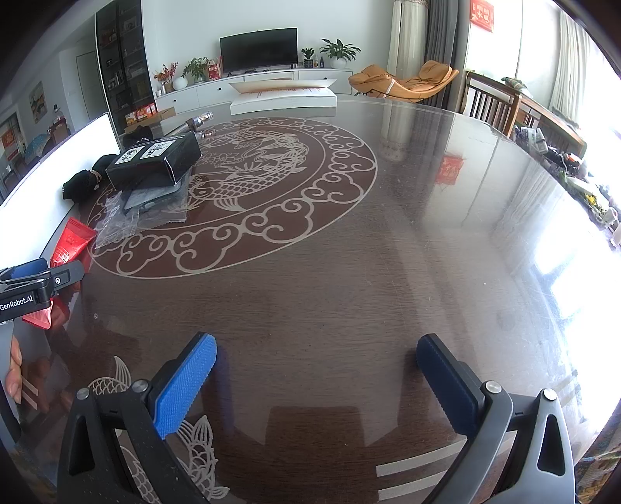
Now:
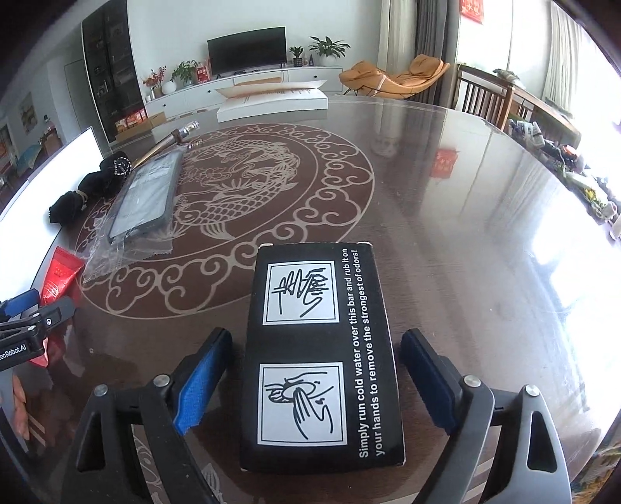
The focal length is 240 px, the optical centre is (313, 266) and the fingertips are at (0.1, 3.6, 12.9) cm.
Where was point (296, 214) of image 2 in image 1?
[303, 193]
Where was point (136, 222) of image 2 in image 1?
[152, 196]
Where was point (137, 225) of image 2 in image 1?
[153, 198]
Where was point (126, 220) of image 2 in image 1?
[142, 194]
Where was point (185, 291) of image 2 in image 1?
[196, 254]
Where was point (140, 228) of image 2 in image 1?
[155, 201]
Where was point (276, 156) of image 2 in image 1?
[286, 145]
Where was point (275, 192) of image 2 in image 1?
[285, 174]
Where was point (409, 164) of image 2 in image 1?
[415, 158]
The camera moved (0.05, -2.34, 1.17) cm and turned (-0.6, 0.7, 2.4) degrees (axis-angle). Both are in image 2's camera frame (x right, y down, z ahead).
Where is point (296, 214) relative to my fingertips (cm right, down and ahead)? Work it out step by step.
In image 1: (303, 193)
Lens distortion: too large to triangulate
Depth ≈ 18.3 cm
Right of the camera = (x - centre x) × depth / focal length = (296 - 313) × 18.3 / 240 = -1.3 cm
Down from the camera = (y - centre y) × depth / focal length = (214 - 266) × 18.3 / 240 = -4.0 cm
Offset = (right, down, depth) - fingertips = (-1.3, -4.0, 18.3) - (0.1, 3.6, 12.9) = (-1.4, -7.6, 5.4) cm
Is that point where the fingertips would close? no
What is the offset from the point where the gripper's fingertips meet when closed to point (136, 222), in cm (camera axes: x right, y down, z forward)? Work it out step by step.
In image 1: (152, 196)
Lens distortion: too large to triangulate
Depth ≈ 17.4 cm
Right of the camera ≈ -16.4 cm
Down from the camera ≈ -4.1 cm
Offset = (right, down, depth) - fingertips = (-16.4, -4.1, 17.4) - (0.1, 3.6, 12.9) = (-16.5, -7.7, 4.5) cm
Is that point where the fingertips would close? no
